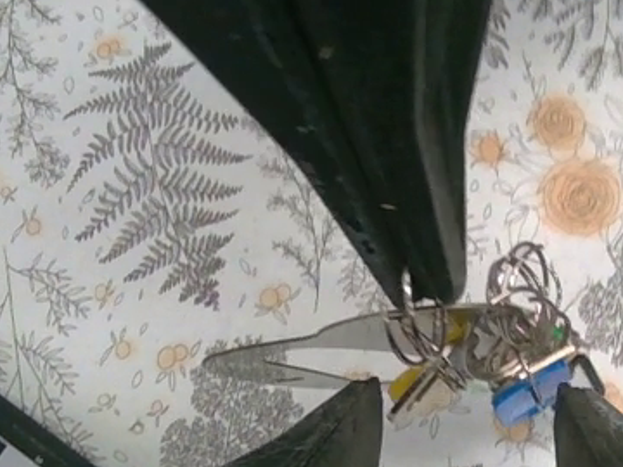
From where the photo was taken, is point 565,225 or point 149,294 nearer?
point 565,225

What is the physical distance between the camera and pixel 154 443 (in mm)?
381

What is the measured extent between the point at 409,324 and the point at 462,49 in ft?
0.165

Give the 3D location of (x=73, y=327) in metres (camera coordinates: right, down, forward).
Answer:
(-0.119, 0.050, 0.413)

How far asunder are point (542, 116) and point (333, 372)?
0.551ft

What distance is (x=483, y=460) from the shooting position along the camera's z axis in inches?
13.07

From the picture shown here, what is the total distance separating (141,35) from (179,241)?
125 mm

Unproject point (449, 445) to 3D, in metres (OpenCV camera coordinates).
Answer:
(0.064, 0.100, 0.339)

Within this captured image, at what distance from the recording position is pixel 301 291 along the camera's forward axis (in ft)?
1.258

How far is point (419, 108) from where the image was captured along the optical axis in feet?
0.327

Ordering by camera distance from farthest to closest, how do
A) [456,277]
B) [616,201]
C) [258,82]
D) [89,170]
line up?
1. [89,170]
2. [616,201]
3. [456,277]
4. [258,82]

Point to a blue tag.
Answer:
(533, 395)

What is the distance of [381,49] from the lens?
0.092 m

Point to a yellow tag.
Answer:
(404, 383)

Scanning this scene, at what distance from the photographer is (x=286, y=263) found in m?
0.390

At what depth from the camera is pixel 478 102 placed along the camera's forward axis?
1.271 ft

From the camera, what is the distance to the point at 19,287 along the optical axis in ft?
1.407

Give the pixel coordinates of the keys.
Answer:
(495, 353)

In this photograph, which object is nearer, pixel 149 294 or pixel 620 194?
pixel 620 194

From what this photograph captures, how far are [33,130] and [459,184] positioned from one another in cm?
37.3
